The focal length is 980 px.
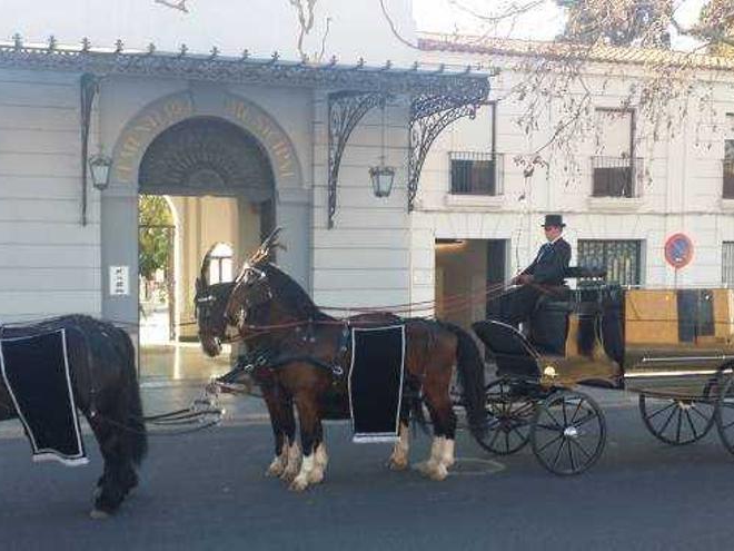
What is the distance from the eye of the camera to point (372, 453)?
9.71 m

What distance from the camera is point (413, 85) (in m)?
15.1

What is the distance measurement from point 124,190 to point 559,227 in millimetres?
8685

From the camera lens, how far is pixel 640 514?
7.35 metres

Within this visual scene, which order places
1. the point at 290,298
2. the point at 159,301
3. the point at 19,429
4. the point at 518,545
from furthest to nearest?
the point at 159,301
the point at 19,429
the point at 290,298
the point at 518,545

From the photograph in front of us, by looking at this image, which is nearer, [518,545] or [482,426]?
[518,545]

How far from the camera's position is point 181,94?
15777 millimetres

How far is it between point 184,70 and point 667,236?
10169mm

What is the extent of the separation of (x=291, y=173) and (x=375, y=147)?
1524 mm

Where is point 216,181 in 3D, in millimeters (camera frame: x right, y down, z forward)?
(-2516, -1561, 16515)

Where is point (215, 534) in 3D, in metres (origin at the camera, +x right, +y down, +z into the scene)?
(-1.04, 1.77, 6.77)

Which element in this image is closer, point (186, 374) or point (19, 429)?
point (19, 429)

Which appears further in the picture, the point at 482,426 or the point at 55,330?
the point at 482,426

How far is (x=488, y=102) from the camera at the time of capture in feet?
56.5

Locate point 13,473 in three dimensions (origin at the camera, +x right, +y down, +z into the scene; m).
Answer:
(-3.11, 1.75, 8.77)

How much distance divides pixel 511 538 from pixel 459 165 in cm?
1189

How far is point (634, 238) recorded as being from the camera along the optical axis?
19187mm

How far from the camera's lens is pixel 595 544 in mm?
6576

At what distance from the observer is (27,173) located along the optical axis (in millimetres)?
15153

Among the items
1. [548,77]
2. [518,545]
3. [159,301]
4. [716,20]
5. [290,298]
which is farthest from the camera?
[159,301]

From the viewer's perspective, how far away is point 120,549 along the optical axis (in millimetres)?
6427

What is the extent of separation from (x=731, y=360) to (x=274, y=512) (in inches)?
190

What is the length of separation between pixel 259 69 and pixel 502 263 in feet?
21.1
